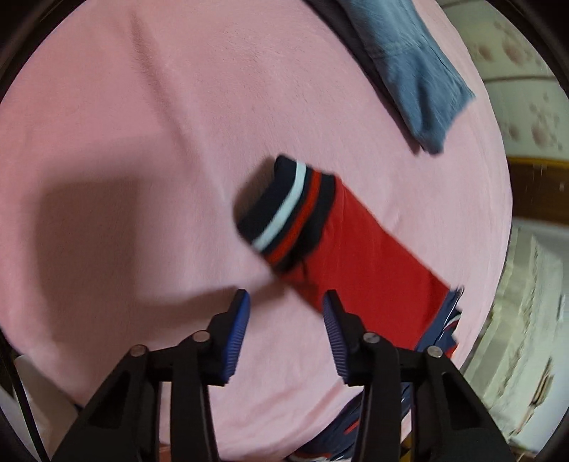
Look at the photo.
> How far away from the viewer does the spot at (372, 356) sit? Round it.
About 7 centimetres from the camera.
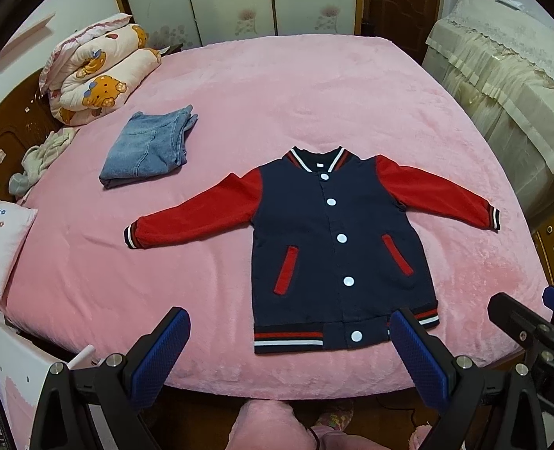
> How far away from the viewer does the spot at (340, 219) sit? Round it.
About 42 centimetres from the camera.
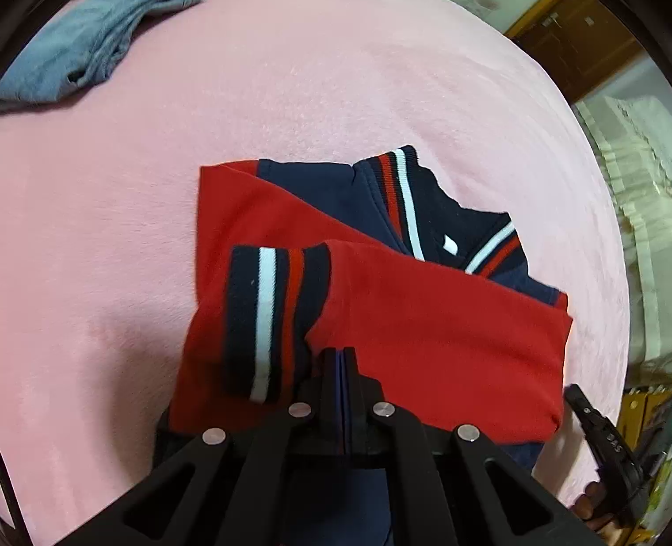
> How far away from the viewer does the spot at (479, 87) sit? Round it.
About 27 centimetres from the camera.
